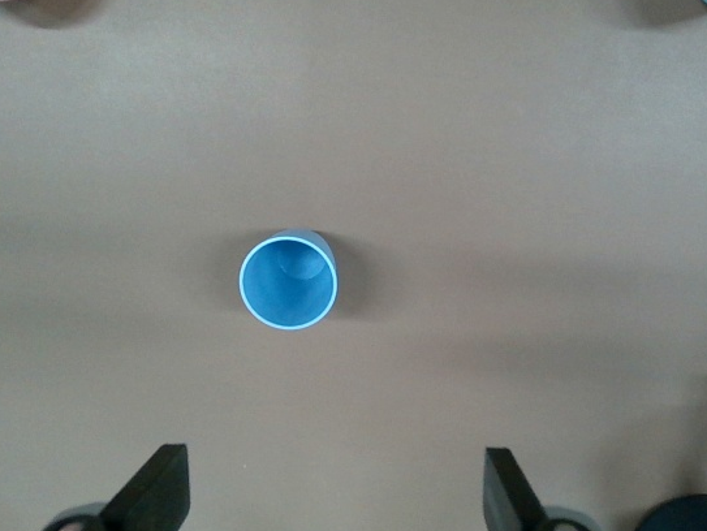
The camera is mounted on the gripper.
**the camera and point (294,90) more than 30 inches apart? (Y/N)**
N

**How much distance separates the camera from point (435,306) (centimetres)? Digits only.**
51.6

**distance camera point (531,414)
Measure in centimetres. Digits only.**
54.0

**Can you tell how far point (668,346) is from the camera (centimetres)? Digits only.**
51.4

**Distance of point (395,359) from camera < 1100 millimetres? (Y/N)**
Y

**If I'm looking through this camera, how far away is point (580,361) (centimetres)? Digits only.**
52.3

